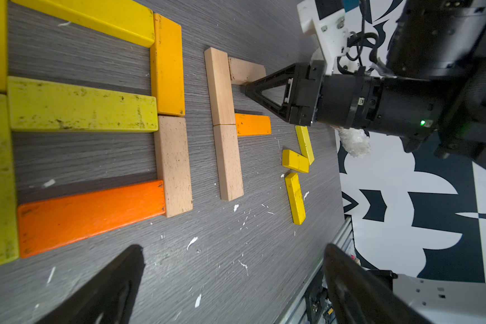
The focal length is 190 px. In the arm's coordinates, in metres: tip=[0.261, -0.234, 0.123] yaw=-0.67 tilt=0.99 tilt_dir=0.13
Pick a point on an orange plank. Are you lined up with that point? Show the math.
Orange plank: at (57, 222)
Going straight down, the gripper lands at: (140, 226)
Error right in the image ≈ -0.060 m
Error up in the image ≈ 0.013 m
Image right, in the arm's axes = (cos(yaw), sin(yaw)) = (cos(-0.67), sin(-0.67)) = (0.784, -0.621)
Image up, in the arm's axes = (-sin(yaw), cos(yaw)) = (0.621, 0.784)
Move = error right × image right + error up × image up = -0.060 × (0.784, -0.621) + 0.013 × (0.621, 0.784) = (-0.039, 0.047) m
Goal = tip + move = (0.261, -0.234) + (-0.039, 0.047) = (0.222, -0.187) m
Length of the move = √((-0.039)² + 0.047²) = 0.061 m
Lined up (within 0.02 m)? 0.061 ≥ 0.02, so no
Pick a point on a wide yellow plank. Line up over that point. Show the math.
Wide yellow plank: at (47, 105)
Going straight down, the gripper lands at: (140, 226)
Error right in the image ≈ -0.072 m
Error up in the image ≈ 0.081 m
Image right, in the arm's axes = (cos(yaw), sin(yaw)) = (cos(-0.67), sin(-0.67)) = (0.784, -0.621)
Image up, in the arm's axes = (-sin(yaw), cos(yaw)) = (0.621, 0.784)
Move = error right × image right + error up × image up = -0.072 × (0.784, -0.621) + 0.081 × (0.621, 0.784) = (-0.006, 0.108) m
Goal = tip + move = (0.261, -0.234) + (-0.006, 0.108) = (0.255, -0.126) m
Length of the move = √((-0.006)² + 0.108²) = 0.108 m
Lined up to begin with (within 0.02 m)? 0.108 ≥ 0.02, so no
